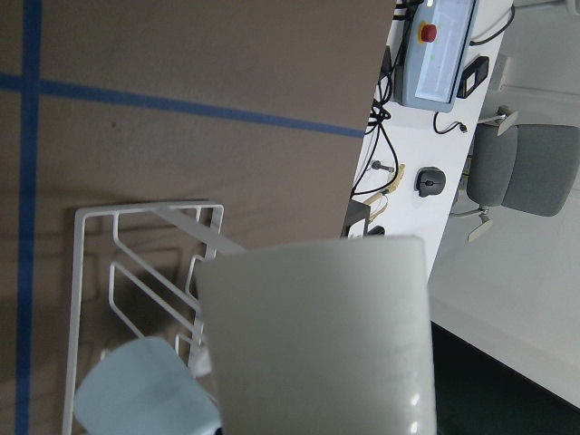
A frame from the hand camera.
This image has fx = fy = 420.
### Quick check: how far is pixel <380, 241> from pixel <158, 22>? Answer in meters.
0.283 meters

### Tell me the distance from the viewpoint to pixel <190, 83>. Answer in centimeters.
34.9 centimeters

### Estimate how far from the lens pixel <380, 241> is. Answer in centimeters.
10.8 centimeters

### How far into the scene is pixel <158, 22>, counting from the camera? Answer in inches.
12.3 inches

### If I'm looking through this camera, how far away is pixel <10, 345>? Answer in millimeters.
313 millimeters

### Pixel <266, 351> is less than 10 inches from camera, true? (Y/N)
Y

